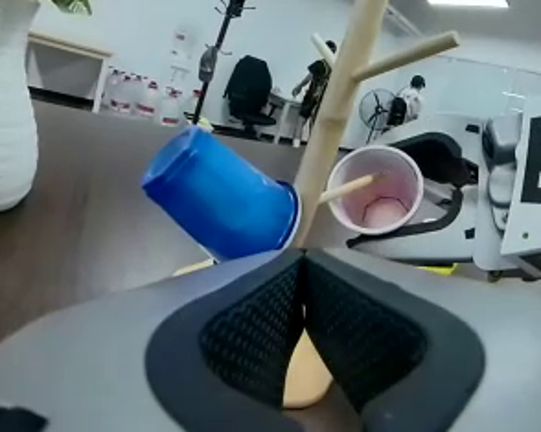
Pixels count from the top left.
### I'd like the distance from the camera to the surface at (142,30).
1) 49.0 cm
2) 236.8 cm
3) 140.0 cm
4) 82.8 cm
2

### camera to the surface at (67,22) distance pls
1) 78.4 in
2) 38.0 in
1

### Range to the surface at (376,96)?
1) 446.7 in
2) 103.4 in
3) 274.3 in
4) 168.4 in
4

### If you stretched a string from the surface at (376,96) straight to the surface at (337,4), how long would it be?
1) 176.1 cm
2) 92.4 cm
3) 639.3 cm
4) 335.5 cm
1

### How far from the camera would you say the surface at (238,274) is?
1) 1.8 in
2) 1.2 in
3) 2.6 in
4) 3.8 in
4

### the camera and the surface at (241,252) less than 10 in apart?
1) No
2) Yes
2

